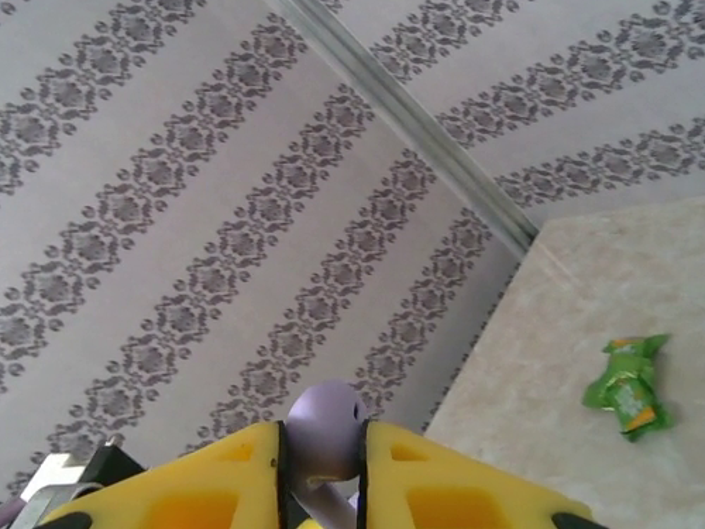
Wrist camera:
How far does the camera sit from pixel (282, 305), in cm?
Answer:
72.5 cm
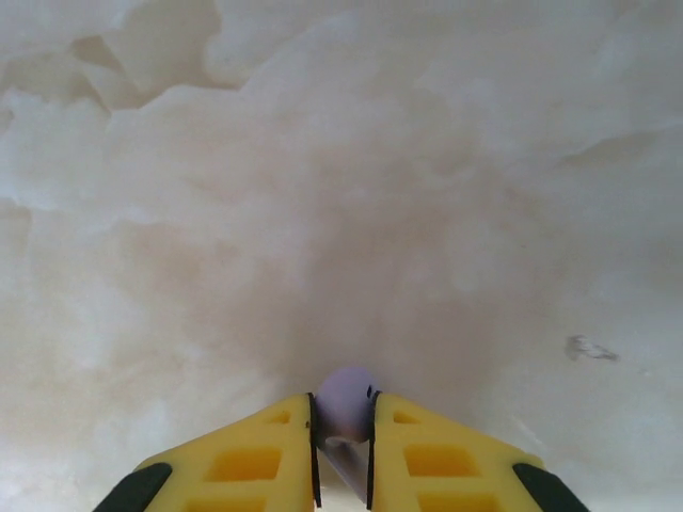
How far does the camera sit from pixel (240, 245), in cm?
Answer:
10.5 cm
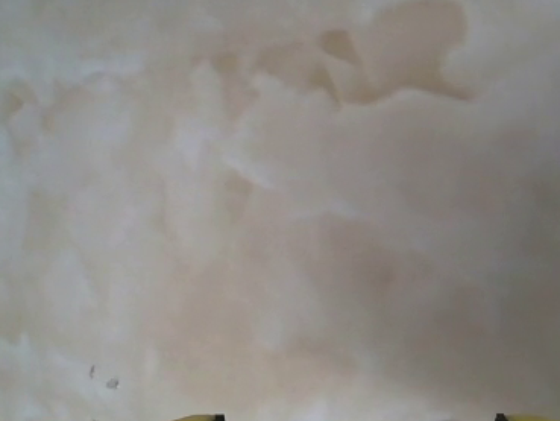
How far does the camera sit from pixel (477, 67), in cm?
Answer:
13.5 cm
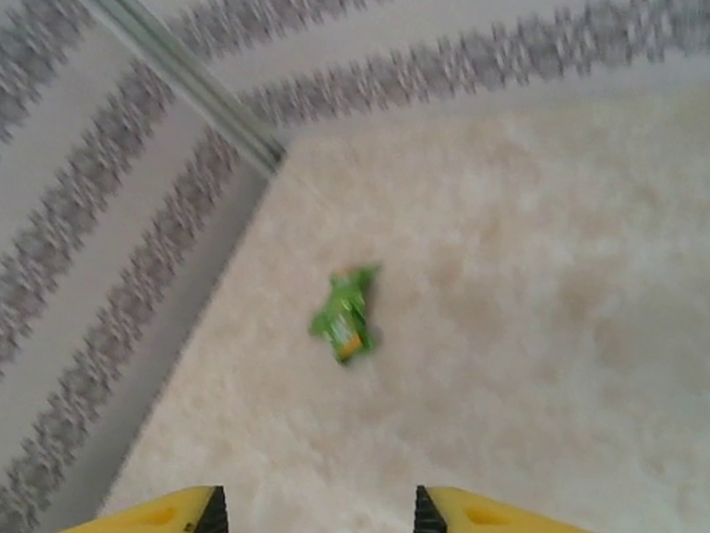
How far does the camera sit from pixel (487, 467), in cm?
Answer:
44.3 cm
